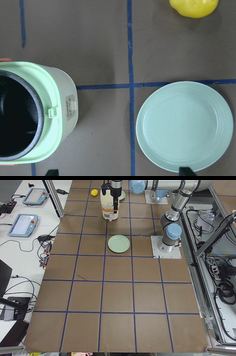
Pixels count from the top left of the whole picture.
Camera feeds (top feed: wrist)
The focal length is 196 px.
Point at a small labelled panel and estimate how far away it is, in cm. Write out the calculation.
Position in the image: (69, 107)
Endpoints: (70, 95), (71, 117)
Size in pixels = √((71 - 70)² + (117 - 95)²) = 22 px
Real size ≈ 4.1 cm
Depth = focal length · real size / size in pixels = 196 · 4.1 / 22 = 36.5 cm
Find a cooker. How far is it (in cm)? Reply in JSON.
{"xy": [13, 113], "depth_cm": 41.2}
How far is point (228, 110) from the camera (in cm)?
40.9
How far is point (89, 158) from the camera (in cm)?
47.2
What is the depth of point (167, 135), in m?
0.44
